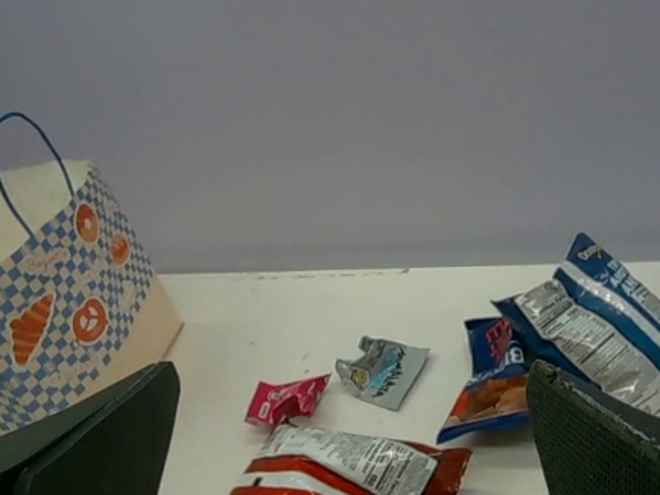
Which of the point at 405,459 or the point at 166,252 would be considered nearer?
the point at 405,459

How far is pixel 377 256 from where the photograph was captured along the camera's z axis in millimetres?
917

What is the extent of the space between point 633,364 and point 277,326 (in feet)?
1.527

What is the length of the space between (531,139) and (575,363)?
1.062ft

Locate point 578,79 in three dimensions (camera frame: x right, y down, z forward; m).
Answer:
(0.286, -0.192, 0.688)

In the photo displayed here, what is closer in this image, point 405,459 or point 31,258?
point 405,459

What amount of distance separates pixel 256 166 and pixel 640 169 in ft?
1.696

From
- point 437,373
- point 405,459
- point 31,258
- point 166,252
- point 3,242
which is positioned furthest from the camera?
point 166,252

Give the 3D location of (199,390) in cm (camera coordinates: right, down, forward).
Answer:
(-16.5, 18.3, 75.8)

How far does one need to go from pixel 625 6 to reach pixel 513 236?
313mm

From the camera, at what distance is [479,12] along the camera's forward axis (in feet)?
2.235

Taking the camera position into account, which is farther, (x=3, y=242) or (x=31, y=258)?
(x=3, y=242)

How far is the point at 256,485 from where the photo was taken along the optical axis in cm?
53.4

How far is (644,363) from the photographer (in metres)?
0.509

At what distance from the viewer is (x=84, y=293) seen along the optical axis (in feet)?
2.165

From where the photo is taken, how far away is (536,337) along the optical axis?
54.5 centimetres

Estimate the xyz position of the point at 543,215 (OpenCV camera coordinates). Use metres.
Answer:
(0.286, -0.042, 0.795)

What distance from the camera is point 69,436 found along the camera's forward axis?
0.095m

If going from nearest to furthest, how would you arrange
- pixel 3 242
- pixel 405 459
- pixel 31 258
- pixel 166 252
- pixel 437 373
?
pixel 405 459 < pixel 31 258 < pixel 437 373 < pixel 3 242 < pixel 166 252

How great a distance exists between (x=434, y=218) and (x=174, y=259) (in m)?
0.470

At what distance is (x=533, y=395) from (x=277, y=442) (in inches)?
18.54

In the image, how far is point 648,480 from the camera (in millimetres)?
83

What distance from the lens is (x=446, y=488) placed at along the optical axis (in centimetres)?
50.1
